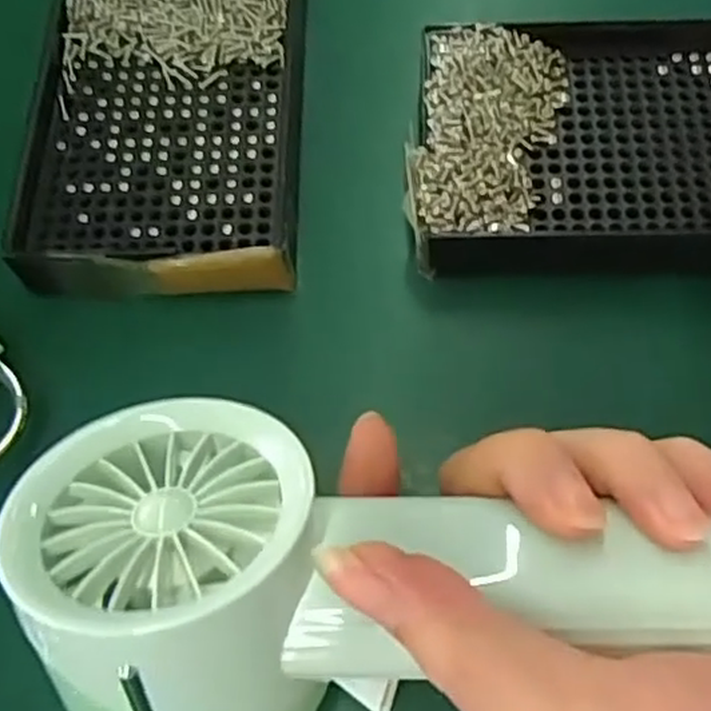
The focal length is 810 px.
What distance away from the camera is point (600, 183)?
26.5 centimetres

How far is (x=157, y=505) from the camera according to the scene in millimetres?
177

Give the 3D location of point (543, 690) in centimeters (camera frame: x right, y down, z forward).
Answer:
(3.5, 6.2, 15.0)

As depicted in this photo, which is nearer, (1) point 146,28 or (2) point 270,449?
(2) point 270,449

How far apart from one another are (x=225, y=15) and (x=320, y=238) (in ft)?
1.614

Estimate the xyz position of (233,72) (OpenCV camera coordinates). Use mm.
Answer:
(-44, -104, 296)

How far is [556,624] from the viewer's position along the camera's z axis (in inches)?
6.53

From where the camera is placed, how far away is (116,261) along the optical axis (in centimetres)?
25.7

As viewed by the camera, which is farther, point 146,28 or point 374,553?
point 146,28

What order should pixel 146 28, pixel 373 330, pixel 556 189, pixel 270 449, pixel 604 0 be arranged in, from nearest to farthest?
pixel 270 449
pixel 556 189
pixel 146 28
pixel 604 0
pixel 373 330

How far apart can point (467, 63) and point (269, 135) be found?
0.241 ft

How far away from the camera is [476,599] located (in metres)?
0.156

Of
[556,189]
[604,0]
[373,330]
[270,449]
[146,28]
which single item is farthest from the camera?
[373,330]

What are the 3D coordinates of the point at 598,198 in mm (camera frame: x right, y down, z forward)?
(81, -53, 263)

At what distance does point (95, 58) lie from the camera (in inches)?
11.88

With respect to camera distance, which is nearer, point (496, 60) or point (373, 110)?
point (496, 60)

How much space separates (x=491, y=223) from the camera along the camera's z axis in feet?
0.833

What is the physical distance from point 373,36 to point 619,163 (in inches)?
19.68

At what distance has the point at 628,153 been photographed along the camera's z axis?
0.270 metres

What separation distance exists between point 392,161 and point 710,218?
0.546 meters

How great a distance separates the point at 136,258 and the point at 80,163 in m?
0.053

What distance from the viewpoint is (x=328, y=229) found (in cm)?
79.1

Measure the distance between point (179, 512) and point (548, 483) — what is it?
0.081 metres
